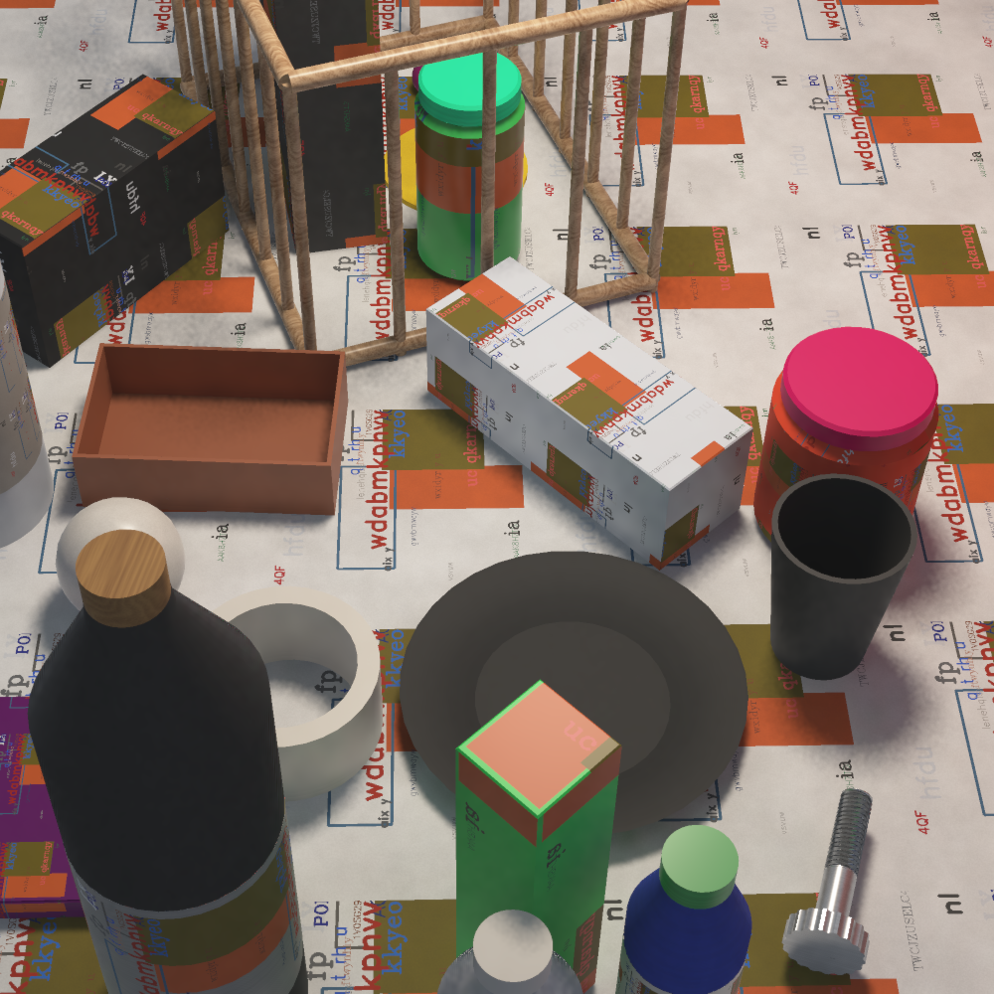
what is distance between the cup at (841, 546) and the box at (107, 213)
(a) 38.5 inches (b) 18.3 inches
(b) 18.3 inches

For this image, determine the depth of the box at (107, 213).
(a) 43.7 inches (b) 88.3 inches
(a) 43.7 inches

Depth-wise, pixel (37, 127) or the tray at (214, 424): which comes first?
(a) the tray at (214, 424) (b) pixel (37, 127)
(a) the tray at (214, 424)

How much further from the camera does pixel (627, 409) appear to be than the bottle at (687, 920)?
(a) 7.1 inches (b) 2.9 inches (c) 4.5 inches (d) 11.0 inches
(d) 11.0 inches

